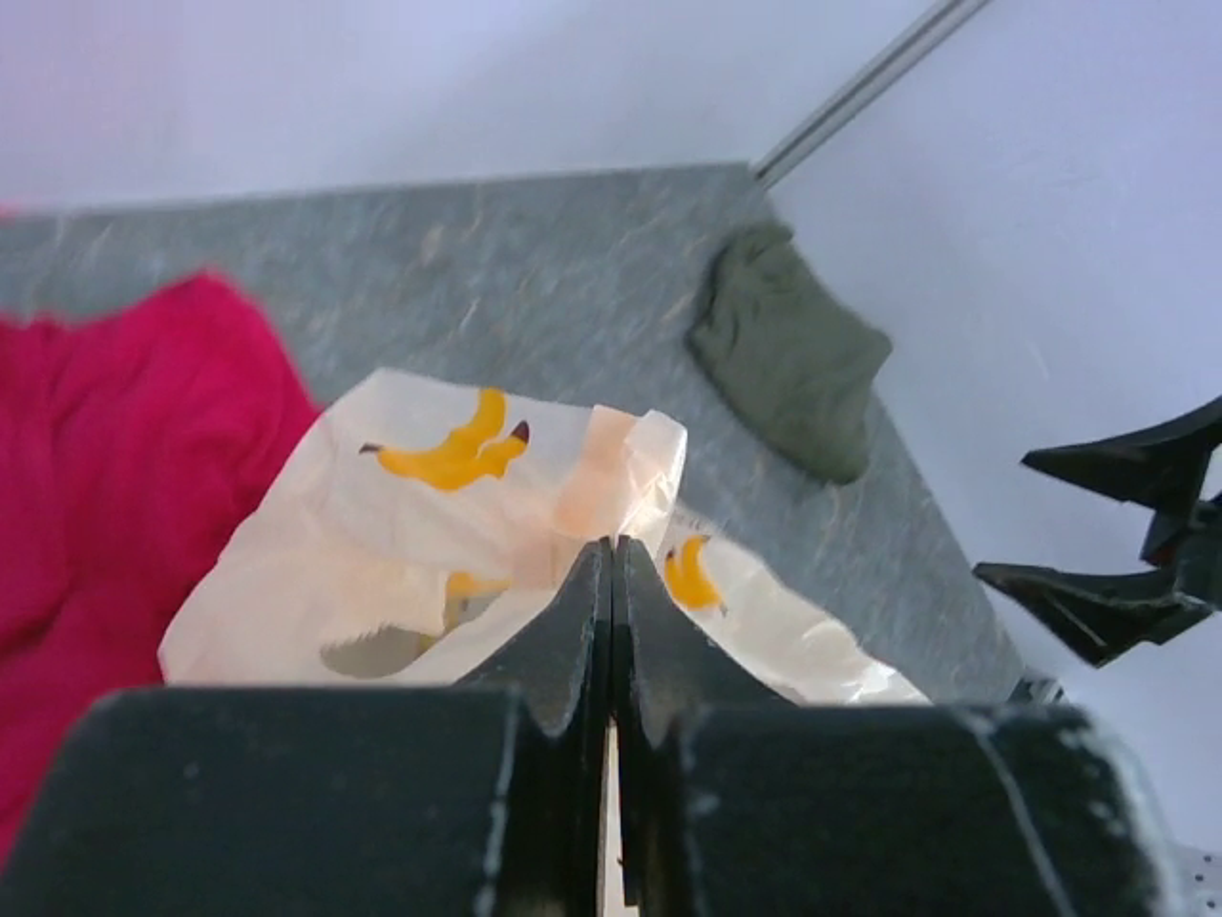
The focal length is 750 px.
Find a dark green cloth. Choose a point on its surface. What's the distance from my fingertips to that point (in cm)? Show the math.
Where the fingertips would meet: at (613, 555), depth ≈ 14.9 cm
Dark green cloth: at (791, 358), depth ≈ 77.4 cm
Forward = object depth - fingertip depth = 77.4 - 14.9 = 62.5 cm
Right of the fingertips ≈ 17.7 cm
Down from the fingertips ≈ -12.5 cm
Distance = sqrt(forward^2 + right^2 + down^2) = sqrt(62.5^2 + 17.7^2 + (-12.5)^2) = 66.1 cm
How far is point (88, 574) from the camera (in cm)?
36.5
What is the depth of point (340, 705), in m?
0.034
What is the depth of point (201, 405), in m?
0.418
